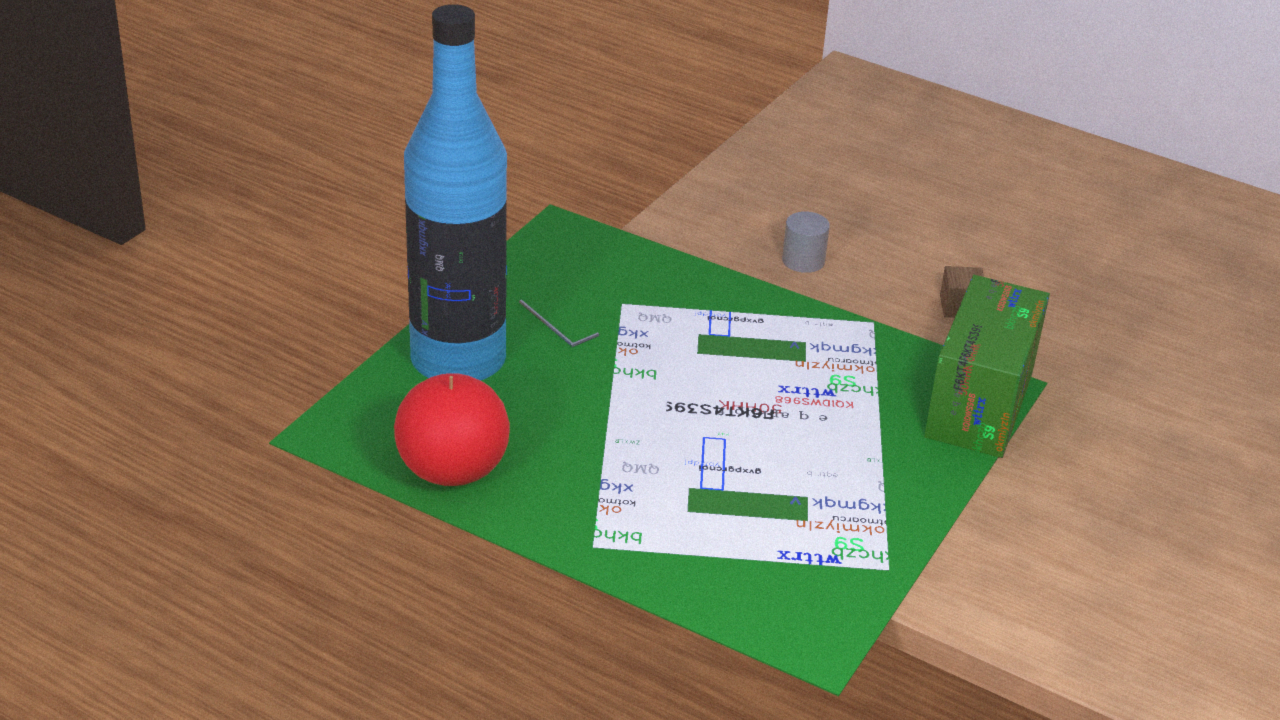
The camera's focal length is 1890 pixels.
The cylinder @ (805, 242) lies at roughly 1.61 metres from the camera.
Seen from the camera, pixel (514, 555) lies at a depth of 2.27 metres.
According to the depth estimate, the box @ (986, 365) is 1.40 metres from the camera.
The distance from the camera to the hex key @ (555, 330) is 1.54 metres.
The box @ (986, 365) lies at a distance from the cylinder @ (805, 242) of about 0.26 metres.
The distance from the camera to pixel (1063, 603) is 1.32 metres.
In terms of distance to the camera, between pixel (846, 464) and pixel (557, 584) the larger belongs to pixel (557, 584).
